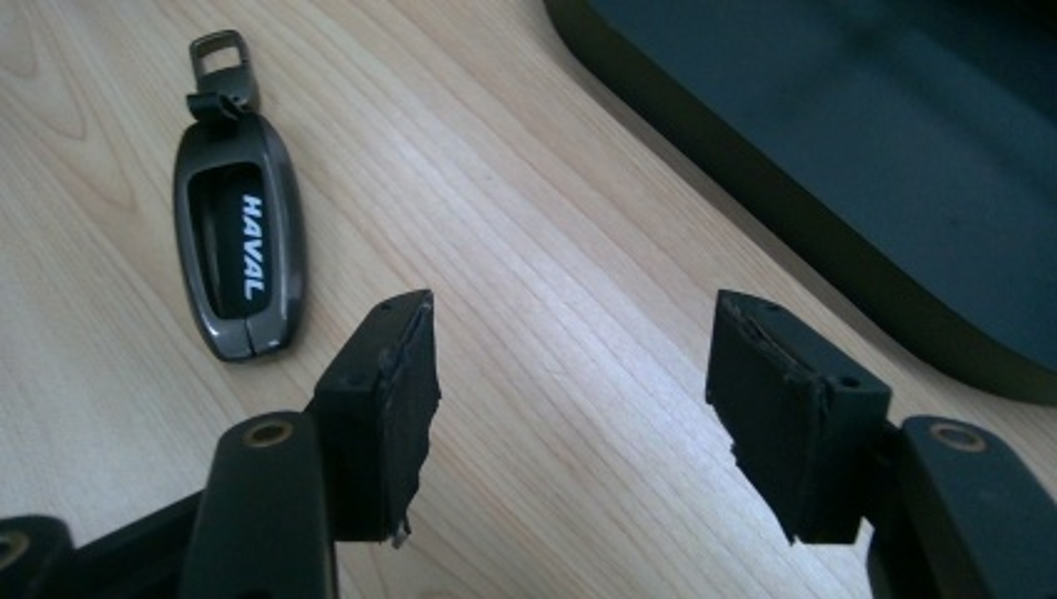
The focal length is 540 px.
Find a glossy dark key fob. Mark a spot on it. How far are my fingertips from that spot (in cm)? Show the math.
Where the fingertips would meet: pixel (570, 330), depth ≈ 11.2 cm
Glossy dark key fob: pixel (235, 205), depth ≈ 18.3 cm
Forward = object depth - fingertip depth = 18.3 - 11.2 = 7.1 cm
Right of the fingertips ≈ -10.8 cm
Down from the fingertips ≈ -3.8 cm
Total distance = √(forward² + right² + down²) = √(7.1² + (-10.8)² + (-3.8)²) = 13.5 cm
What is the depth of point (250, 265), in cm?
17.8
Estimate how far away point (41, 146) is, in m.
0.206
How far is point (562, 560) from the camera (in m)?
0.163
